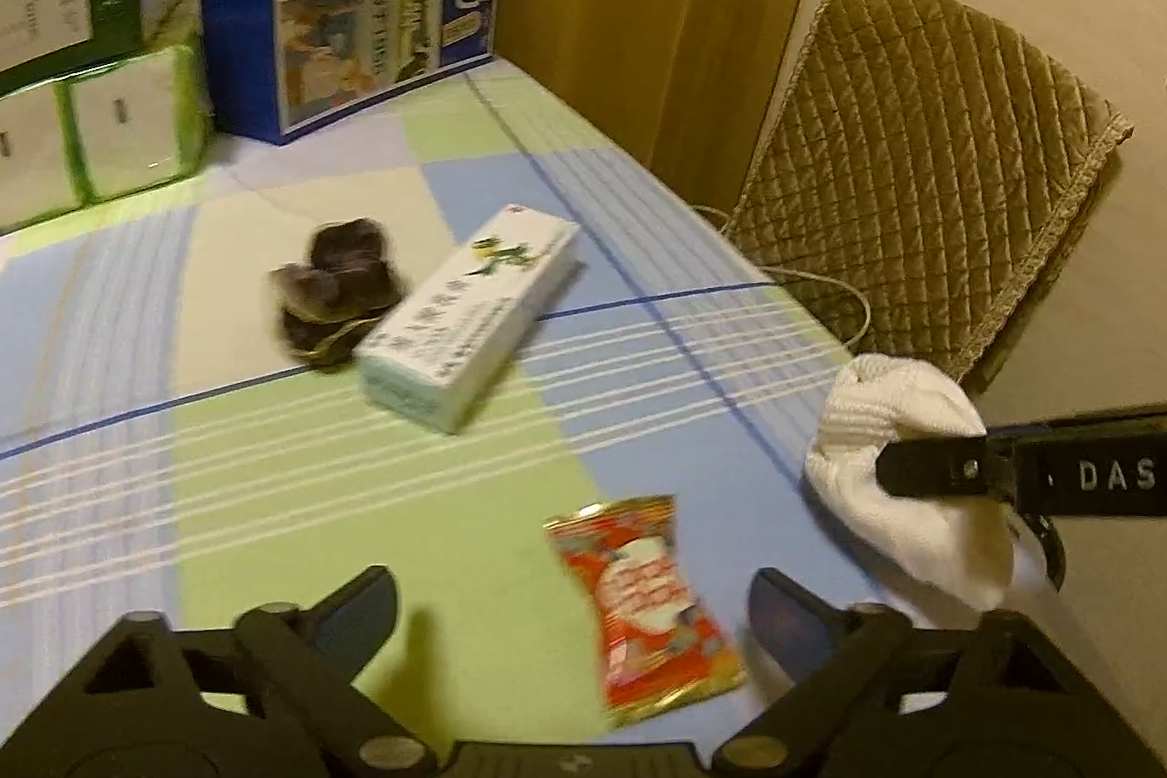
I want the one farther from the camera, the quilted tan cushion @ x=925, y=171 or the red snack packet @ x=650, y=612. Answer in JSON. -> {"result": "quilted tan cushion"}
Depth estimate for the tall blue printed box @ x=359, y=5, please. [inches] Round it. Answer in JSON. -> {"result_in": 14}
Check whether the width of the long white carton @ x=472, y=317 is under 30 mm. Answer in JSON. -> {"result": false}
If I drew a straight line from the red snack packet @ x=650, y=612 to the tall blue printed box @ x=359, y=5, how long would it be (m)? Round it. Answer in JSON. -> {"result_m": 0.45}
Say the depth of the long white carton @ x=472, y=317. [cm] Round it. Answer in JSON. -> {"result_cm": 23}
